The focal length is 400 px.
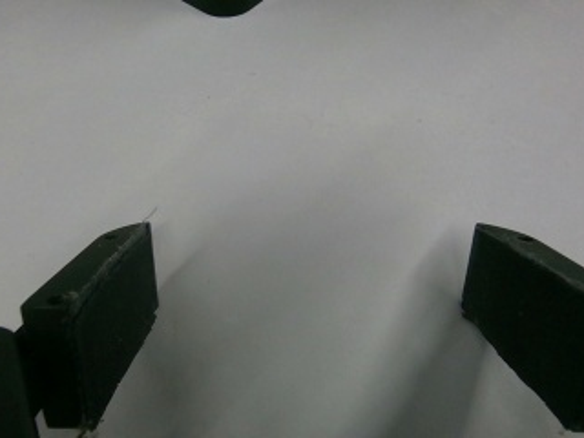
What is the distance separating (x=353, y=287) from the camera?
0.110 meters

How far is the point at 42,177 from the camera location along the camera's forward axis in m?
0.123

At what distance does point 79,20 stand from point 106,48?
0.022 meters

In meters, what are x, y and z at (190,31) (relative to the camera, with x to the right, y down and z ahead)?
(-0.040, -0.074, 0.156)

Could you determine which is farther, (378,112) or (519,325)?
(378,112)

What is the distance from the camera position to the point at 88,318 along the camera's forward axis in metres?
0.063

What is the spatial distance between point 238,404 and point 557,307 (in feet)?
0.230

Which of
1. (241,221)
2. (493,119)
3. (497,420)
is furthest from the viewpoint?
(493,119)

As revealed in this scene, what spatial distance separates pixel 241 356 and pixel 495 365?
0.203 ft

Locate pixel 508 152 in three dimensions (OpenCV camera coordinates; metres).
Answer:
(0.071, -0.022, 0.132)

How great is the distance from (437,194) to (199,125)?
0.081m

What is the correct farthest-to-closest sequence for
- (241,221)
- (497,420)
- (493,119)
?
(493,119)
(241,221)
(497,420)

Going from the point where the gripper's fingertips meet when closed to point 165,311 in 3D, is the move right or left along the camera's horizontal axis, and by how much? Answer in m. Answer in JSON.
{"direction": "left", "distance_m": 0.039}

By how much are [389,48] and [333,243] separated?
0.087 meters

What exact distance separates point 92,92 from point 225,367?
0.108m

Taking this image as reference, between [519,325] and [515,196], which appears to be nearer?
[519,325]

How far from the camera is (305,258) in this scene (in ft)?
0.371

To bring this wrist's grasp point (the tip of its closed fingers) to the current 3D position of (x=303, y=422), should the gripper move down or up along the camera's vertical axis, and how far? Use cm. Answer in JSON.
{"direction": "down", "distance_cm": 4.1}

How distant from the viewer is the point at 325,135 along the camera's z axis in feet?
0.439

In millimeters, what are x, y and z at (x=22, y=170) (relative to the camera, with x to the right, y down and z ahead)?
(-87, -16, 124)

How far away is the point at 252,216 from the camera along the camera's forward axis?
11.9 cm

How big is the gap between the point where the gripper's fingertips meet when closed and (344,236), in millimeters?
11

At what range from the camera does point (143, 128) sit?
133 millimetres

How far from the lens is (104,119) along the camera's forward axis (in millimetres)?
134

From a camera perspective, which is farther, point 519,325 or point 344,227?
point 344,227

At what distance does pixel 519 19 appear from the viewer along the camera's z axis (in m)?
0.164

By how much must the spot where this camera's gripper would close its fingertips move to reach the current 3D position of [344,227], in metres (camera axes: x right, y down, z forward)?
(0.010, -0.005, 0.004)
